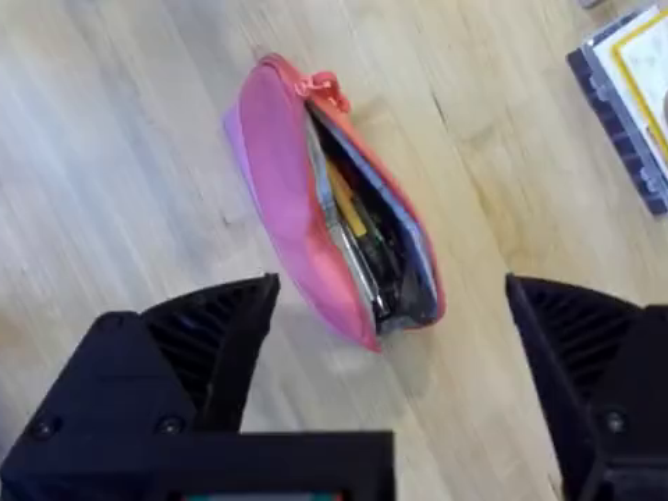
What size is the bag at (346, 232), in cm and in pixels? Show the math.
Actual size ≈ 22.2 cm
Endpoints: (250, 73), (403, 327)
Size in the image = √((403 − 250)² + (327 − 73)²) = 297 px
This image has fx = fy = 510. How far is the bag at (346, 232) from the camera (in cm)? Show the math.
Distance from the camera = focal length × actual size / size in the image = 510 × 22.2 / 297 = 38.1 cm
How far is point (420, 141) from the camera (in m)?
0.452
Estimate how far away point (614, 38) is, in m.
0.474
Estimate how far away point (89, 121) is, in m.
0.377
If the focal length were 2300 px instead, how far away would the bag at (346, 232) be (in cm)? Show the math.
Distance from the camera = focal length × actual size / size in the image = 2300 × 22.2 / 297 = 171.9 cm
